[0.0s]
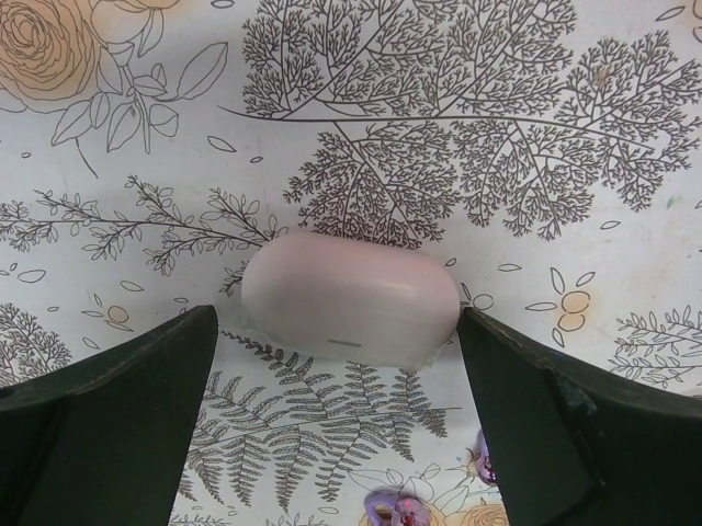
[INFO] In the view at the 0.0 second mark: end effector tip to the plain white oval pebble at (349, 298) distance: 2.6 cm
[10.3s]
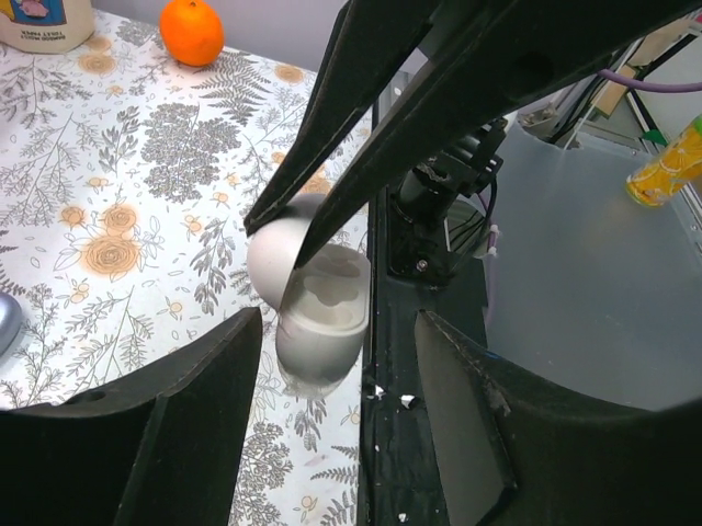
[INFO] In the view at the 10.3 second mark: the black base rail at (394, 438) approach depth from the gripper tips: 3.7 cm
